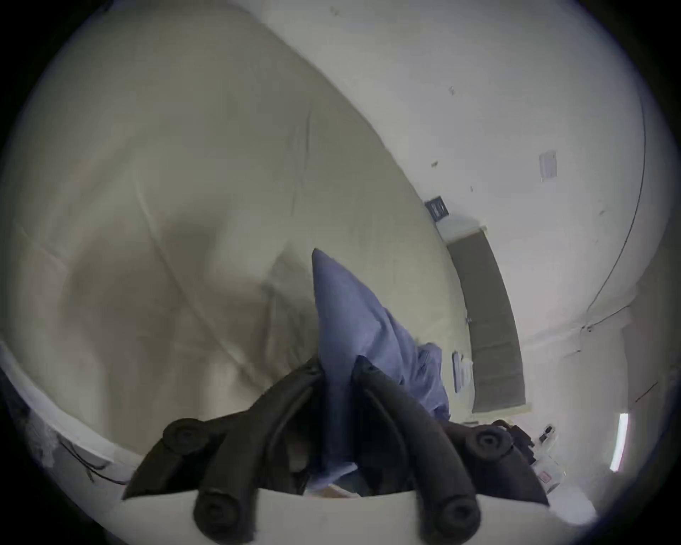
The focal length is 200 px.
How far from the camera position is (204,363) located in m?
0.115

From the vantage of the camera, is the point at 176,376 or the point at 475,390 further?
the point at 475,390

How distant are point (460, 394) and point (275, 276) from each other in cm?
87.2

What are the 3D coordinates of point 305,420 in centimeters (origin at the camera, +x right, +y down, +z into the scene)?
(-1.5, 6.3, 7.1)

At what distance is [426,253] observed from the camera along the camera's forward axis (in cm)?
71.5

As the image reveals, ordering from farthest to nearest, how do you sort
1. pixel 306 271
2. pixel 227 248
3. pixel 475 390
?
pixel 475 390, pixel 306 271, pixel 227 248

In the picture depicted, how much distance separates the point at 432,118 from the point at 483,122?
0.300 m

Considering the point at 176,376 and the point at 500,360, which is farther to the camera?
the point at 500,360

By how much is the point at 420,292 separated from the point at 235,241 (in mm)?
473

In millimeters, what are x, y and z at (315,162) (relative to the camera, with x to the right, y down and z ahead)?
(-41, -181, 294)

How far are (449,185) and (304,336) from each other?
1270 mm

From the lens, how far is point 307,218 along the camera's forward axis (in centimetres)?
24.5

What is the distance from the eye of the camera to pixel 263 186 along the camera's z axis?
20.0 centimetres

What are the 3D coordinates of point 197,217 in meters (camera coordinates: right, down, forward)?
(-0.120, -0.047, 0.136)

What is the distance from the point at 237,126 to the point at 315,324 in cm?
25.8

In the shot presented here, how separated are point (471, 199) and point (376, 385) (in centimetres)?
142.6

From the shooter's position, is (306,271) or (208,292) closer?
(208,292)

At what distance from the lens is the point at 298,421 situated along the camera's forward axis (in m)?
0.067

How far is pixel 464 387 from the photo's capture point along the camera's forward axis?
683 millimetres

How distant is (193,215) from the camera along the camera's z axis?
13.4 centimetres

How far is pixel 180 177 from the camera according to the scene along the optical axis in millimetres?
126

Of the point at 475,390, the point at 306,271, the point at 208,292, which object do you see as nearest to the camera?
the point at 208,292

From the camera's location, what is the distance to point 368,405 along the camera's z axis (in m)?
0.071
